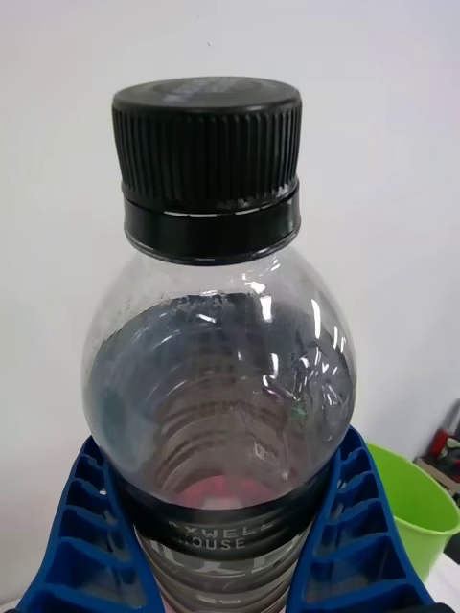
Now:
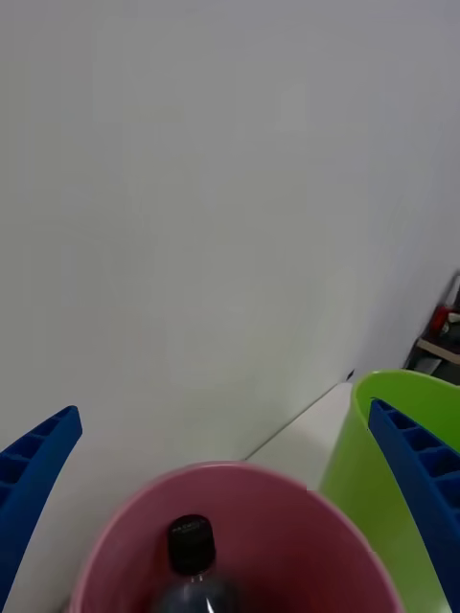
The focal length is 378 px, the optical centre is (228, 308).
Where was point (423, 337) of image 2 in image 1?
[422, 457]
